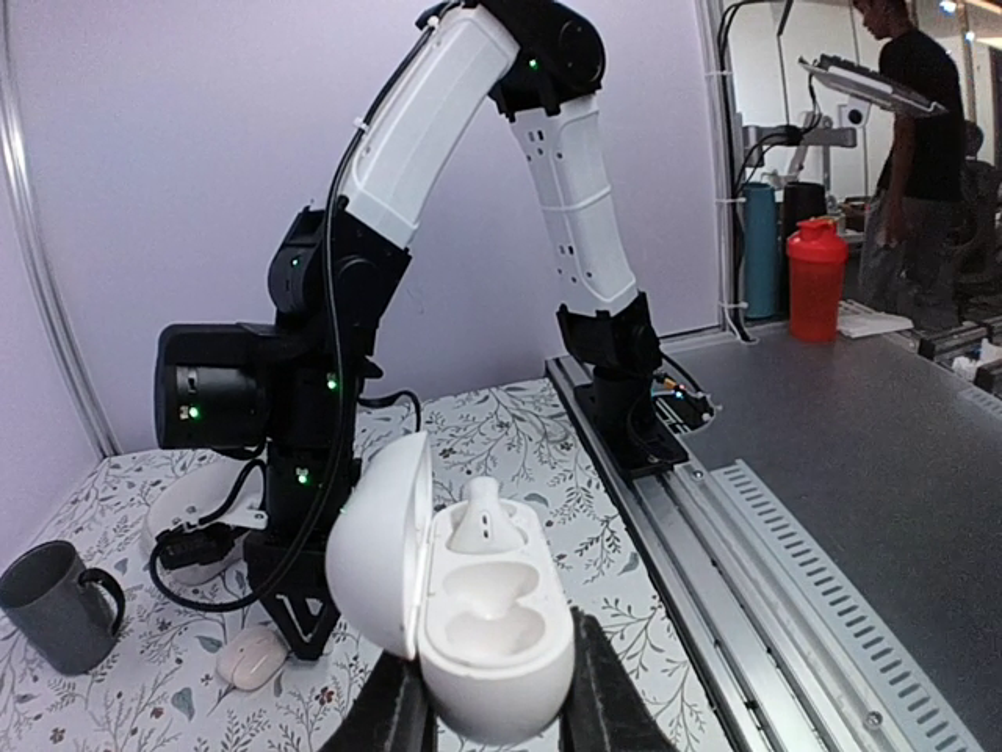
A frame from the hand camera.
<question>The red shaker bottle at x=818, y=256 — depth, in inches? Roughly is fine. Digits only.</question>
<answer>25</answer>
